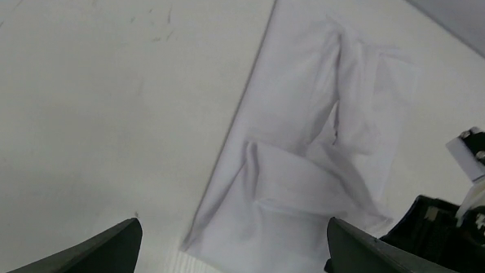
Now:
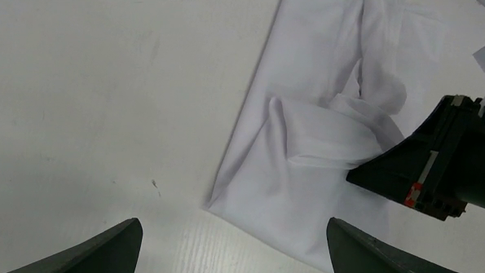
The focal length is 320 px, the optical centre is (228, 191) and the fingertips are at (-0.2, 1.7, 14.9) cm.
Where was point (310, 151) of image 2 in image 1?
[279, 196]
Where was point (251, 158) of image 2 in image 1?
[228, 201]
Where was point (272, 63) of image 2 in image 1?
[251, 109]
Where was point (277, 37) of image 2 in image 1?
[257, 82]
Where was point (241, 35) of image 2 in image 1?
[222, 81]
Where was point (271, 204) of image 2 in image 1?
[245, 245]
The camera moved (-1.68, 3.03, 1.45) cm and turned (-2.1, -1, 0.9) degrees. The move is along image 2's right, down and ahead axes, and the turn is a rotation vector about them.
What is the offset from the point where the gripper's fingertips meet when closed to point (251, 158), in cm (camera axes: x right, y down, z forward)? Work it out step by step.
In image 1: (228, 201)
Lens distortion: small
Without the rotation = (228, 201) rotated by (2.1, 1, -0.9) degrees = (234, 189)
Disparity in y = 189 − 158 = 31 px
Pixels from centre = 189 − 191 = -2 px
Depth = (focal length × move down − pixels from centre × move ahead) ÷ disparity = (320 × 3.03 − (-2) × 1.45) ÷ 31 = (969.6 − (-2.9)) ÷ 31 = 972.5 ÷ 31 = 31.4 cm
Right of the camera = (x − centre x) × depth ÷ focal length = (251 − 228) × 31.4 ÷ 320 = 2.3 cm
Down from the camera = (y − centre y) × depth ÷ focal length = (158 − 191) × 31.4 ÷ 320 = -3.2 cm
From the fingertips = (right, down, depth) − fingertips = (2.3, -3.2, 31.4) − (-0.2, 1.7, 14.9) = (2.5, -4.9, 16.5) cm
If I closed now, would that point be between the fingertips? no
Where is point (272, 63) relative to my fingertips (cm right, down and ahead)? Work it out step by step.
In image 1: (251, 109)
Lens distortion: small
Without the rotation = (251, 109) rotated by (2.1, 1, -0.9) degrees = (255, 96)
Disparity in y = 96 − 63 = 33 px
Pixels from centre = 96 − 191 = -95 px
Depth = (focal length × move down − pixels from centre × move ahead) ÷ disparity = (320 × 3.03 − (-95) × 1.45) ÷ 33 = (969.6 − (-137.75)) ÷ 33 = 1107.35 ÷ 33 = 33.6 cm
Right of the camera = (x − centre x) × depth ÷ focal length = (272 − 228) × 33.6 ÷ 320 = 4.6 cm
Down from the camera = (y − centre y) × depth ÷ focal length = (63 − 191) × 33.6 ÷ 320 = -13.4 cm
From the fingertips = (right, down, depth) − fingertips = (4.6, -13.4, 33.6) − (-0.2, 1.7, 14.9) = (4.8, -15.1, 18.7) cm
If I closed now, would that point be between the fingertips? no
